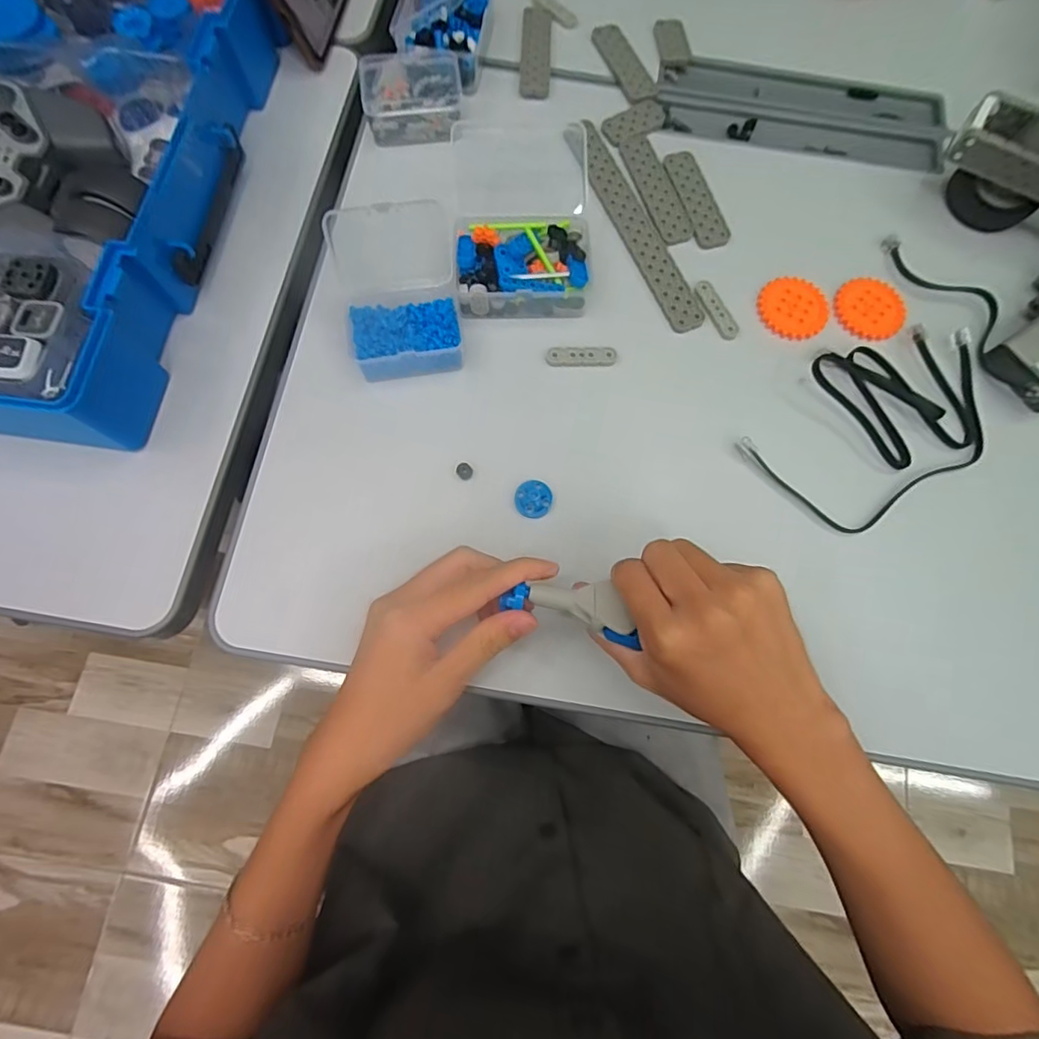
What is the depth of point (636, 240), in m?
0.415
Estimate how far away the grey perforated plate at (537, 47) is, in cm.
46.3
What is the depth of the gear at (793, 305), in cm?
39.8
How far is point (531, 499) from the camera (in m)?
0.352
